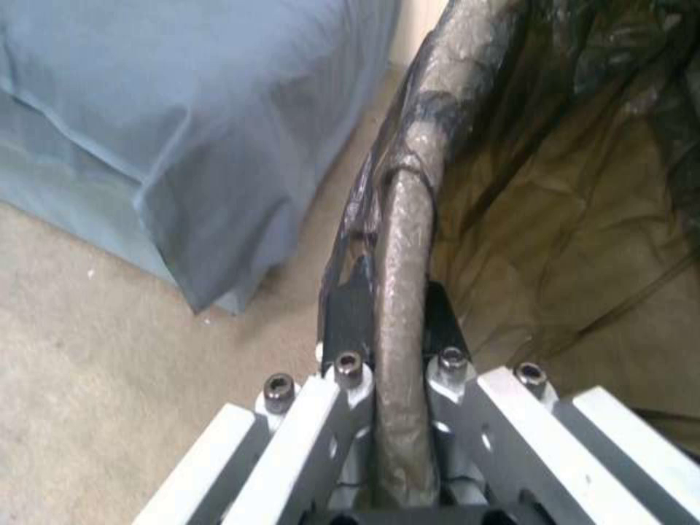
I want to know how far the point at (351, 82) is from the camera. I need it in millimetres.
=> 584 mm.
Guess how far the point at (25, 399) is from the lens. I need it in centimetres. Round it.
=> 47 cm.
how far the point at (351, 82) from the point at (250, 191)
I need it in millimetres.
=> 281 mm.
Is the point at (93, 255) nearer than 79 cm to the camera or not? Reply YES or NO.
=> YES.
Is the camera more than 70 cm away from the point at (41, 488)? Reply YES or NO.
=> NO.
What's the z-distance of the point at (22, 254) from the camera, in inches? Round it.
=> 24 in.
